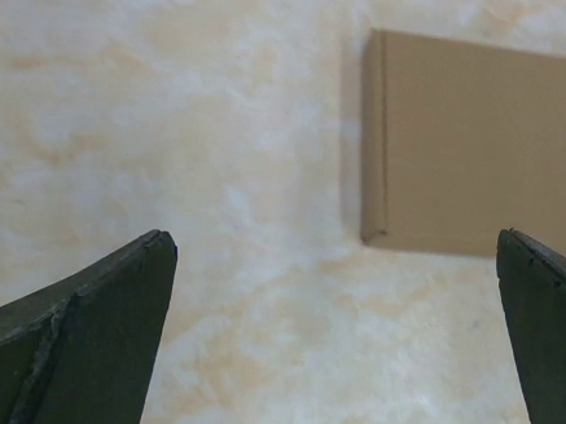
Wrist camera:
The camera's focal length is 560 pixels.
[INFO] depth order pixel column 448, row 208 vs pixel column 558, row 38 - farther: pixel column 558, row 38
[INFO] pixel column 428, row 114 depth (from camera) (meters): 0.335
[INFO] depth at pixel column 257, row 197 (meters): 0.343
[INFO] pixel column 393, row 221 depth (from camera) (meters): 0.320
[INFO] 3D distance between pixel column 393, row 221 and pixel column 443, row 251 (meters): 0.050
